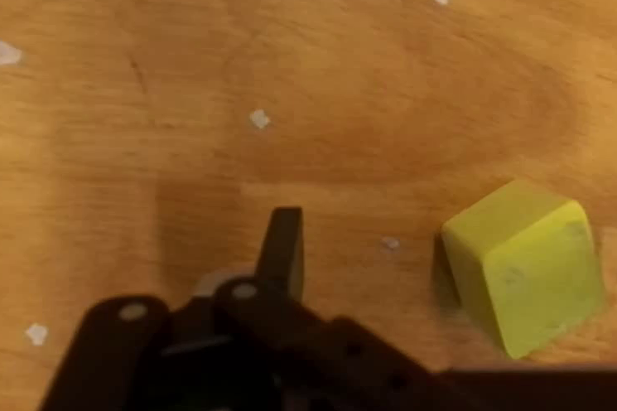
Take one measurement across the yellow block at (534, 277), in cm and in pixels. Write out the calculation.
True size ≈ 4.3 cm
Edges: (485, 196), (567, 330)
Size in the image = √((567 − 485)² + (330 − 196)²) = 157 px
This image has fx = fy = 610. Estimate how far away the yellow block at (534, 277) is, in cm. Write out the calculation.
Distance = focal length × true size ÷ size in the image = 610 × 4.3 ÷ 157 = 16.7 cm
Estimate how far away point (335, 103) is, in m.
0.17
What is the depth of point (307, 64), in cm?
16.8
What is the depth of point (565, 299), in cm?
16.1
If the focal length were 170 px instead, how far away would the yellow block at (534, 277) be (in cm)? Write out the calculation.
Distance = focal length × true size ÷ size in the image = 170 × 4.3 ÷ 157 = 4.7 cm
